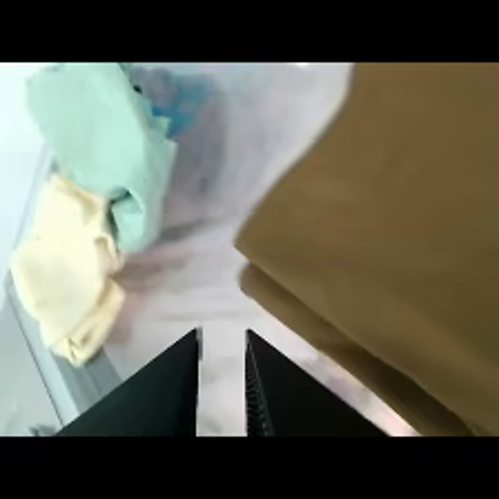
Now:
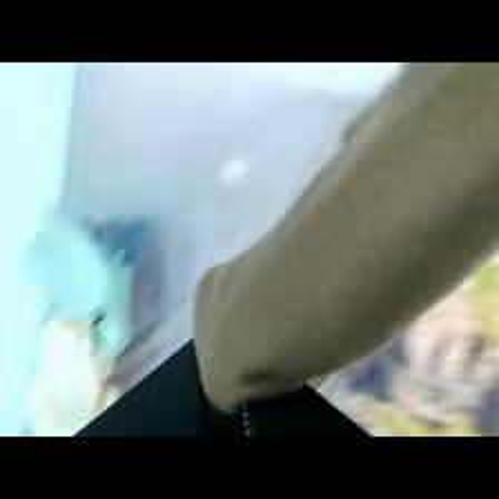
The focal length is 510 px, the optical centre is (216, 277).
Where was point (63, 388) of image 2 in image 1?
[50, 269]
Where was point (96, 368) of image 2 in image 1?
[98, 258]
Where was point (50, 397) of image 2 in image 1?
[32, 274]
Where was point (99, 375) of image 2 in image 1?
[99, 267]
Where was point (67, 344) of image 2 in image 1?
[66, 214]
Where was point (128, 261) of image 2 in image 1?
[171, 122]
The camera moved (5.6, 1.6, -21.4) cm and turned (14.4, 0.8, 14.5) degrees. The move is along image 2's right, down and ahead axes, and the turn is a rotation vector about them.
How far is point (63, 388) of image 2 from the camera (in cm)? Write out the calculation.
In image 1: (50, 269)
Lens distortion: small
Corrected for the turn = (50, 269) rotated by (-14.4, -0.8, -14.5) degrees = (56, 444)
Parallax in y = 444 - 388 = 56 px
Pixels from centre = 444 - 277 = 167 px
Depth = (focal length * move down - pixels from centre * move ahead) / parallax = (510 * 1.6 - 167 * (-21.4)) / 56 = (816 - (-3573.8)) / 56 = 4389.8 / 56 = 78.4 cm
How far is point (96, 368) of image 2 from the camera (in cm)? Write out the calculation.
In image 1: (98, 258)
Lens distortion: small
Corrected for the turn = (98, 258) rotated by (-14.4, -0.8, -14.5) degrees = (102, 419)
Parallax in y = 419 - 368 = 51 px
Pixels from centre = 419 - 277 = 142 px
Depth = (focal length * move down - pixels from centre * move ahead) / parallax = (510 * 1.6 - 142 * (-21.4)) / 51 = (816 - (-3038.8)) / 51 = 3854.8 / 51 = 75.6 cm
